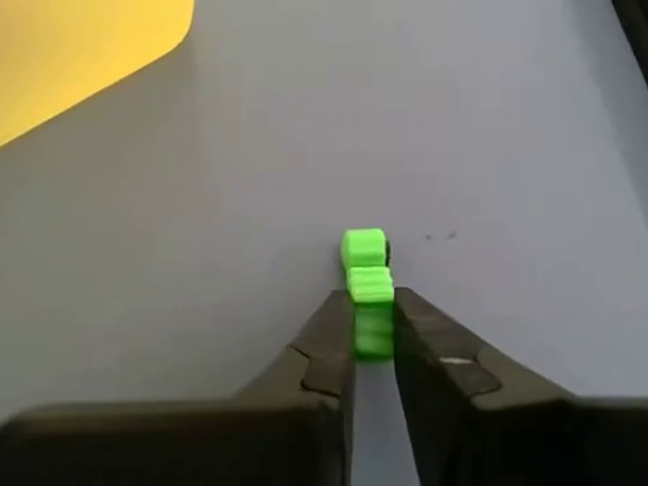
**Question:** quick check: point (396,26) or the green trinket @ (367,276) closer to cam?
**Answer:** the green trinket @ (367,276)

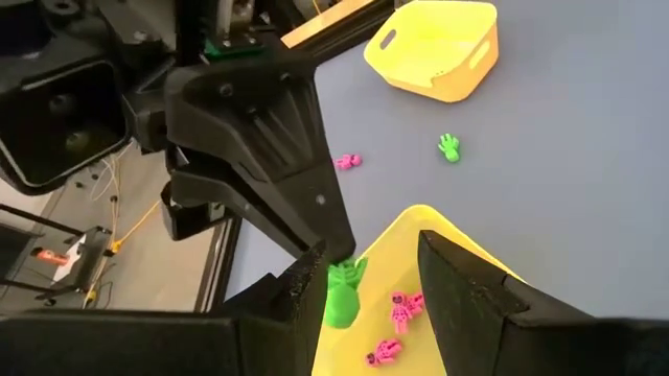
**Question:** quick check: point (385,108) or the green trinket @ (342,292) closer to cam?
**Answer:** the green trinket @ (342,292)

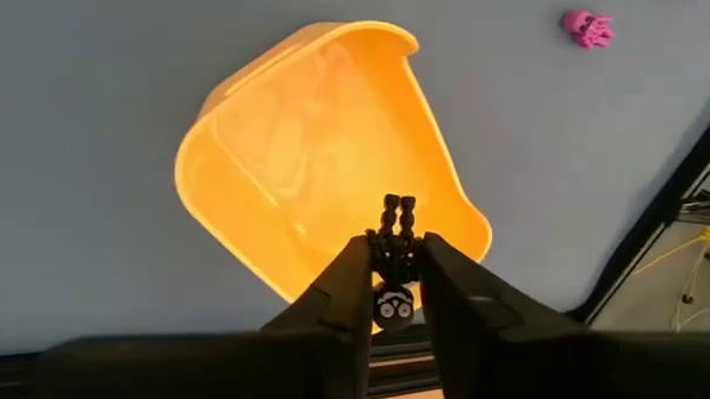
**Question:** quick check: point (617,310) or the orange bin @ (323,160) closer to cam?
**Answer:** the orange bin @ (323,160)

